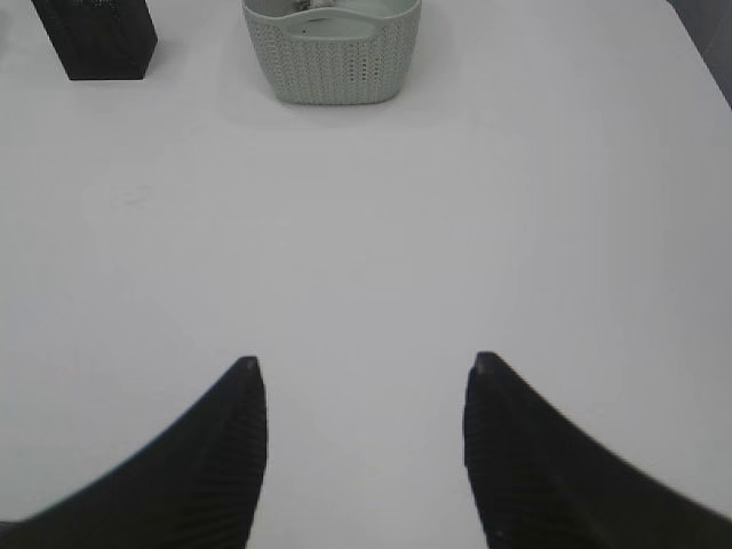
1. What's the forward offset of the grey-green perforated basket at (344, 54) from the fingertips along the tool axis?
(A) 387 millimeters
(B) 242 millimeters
A
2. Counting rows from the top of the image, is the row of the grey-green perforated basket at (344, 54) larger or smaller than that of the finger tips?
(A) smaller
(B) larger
A
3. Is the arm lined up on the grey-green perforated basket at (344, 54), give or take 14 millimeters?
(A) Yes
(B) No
B
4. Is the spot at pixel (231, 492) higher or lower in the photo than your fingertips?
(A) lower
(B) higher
A
